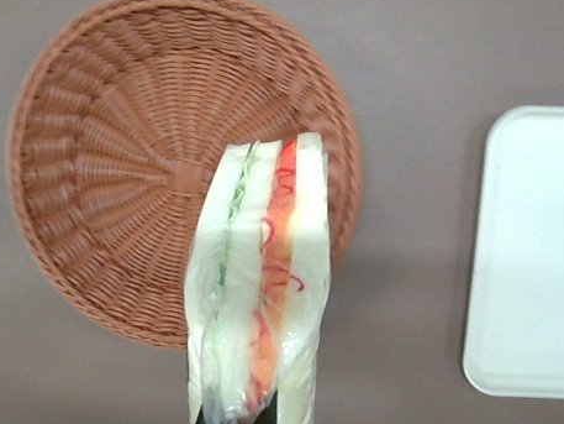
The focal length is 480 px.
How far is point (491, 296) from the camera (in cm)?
44.7
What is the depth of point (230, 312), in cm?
15.2
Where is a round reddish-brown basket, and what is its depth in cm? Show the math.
Position in the image: (168, 74)
Edges: (26, 239), (329, 72)
Apparent size = sqrt((329 - 26)^2 + (239 - 72)^2) = 346 px
True size: about 28.7 cm
Distance = focal length * true size / apparent size = 480 * 28.7 / 346 = 39.8 cm
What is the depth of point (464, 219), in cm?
43.7
